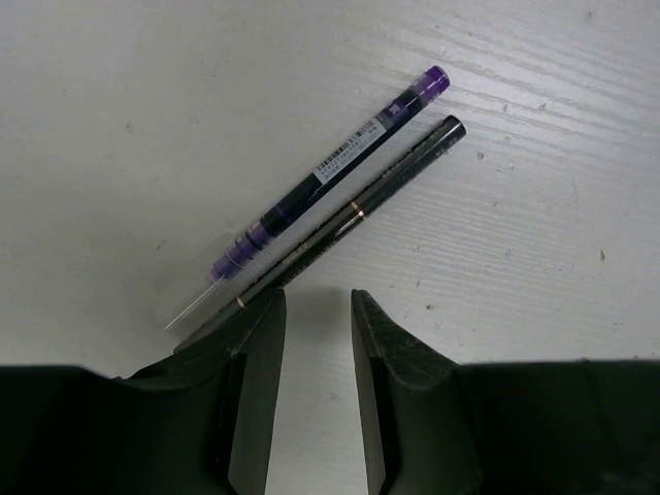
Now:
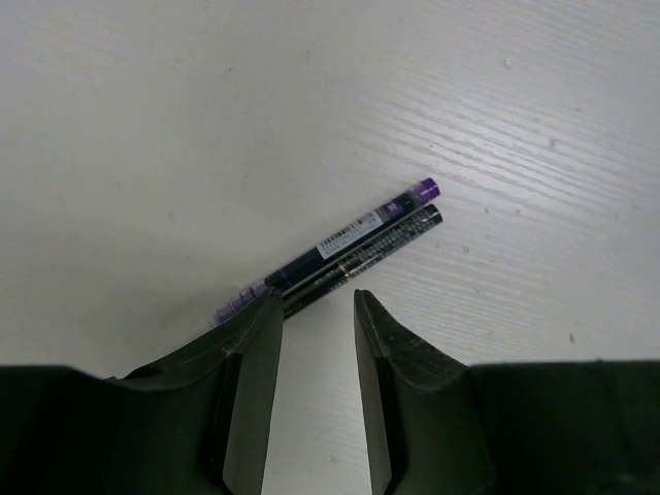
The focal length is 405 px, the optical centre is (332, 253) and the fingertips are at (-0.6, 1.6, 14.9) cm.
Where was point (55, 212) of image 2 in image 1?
out of view
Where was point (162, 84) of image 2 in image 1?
out of view
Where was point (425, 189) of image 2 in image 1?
[432, 81]
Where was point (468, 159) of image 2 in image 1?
[483, 42]
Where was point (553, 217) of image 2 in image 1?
[585, 110]
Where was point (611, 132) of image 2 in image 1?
out of view
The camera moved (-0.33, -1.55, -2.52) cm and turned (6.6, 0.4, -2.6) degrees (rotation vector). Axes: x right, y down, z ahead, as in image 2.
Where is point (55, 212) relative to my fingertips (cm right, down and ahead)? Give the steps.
In image 1: out of view, so can't triangulate
Depth by eye ≈ 17.5 cm
Right of the camera ≈ -12.2 cm
Down from the camera ≈ -1.8 cm
From the fingertips = (right, down, depth) − fingertips = (-12.2, -1.8, 17.5) − (-0.6, 1.6, 14.9) = (-11.6, -3.4, 2.6) cm
Between the fingers? no
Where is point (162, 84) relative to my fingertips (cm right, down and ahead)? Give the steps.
In image 1: out of view, so can't triangulate
Depth by eye ≈ 17.3 cm
Right of the camera ≈ -7.4 cm
Down from the camera ≈ -7.3 cm
From the fingertips = (right, down, depth) − fingertips = (-7.4, -7.3, 17.3) − (-0.6, 1.6, 14.9) = (-6.8, -8.9, 2.4) cm
Between the fingers? no
